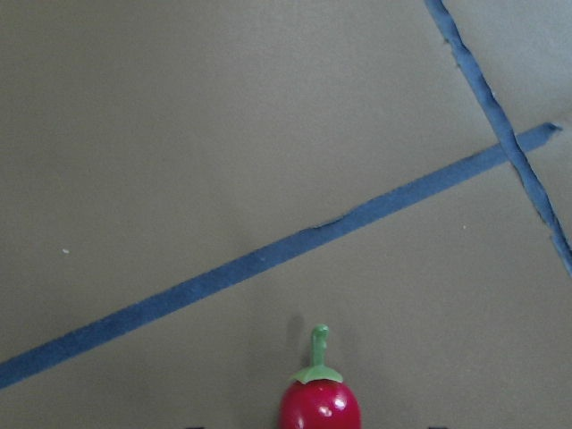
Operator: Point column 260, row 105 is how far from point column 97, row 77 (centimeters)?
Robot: Around 7.6 cm.
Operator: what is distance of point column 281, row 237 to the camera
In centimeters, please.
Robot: Around 18.9 cm.
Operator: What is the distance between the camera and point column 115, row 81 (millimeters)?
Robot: Around 193 mm.
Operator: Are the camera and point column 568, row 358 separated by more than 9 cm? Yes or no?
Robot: Yes.
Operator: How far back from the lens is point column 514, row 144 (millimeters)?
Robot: Around 208 mm.
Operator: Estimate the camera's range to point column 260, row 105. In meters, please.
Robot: Around 0.198 m.
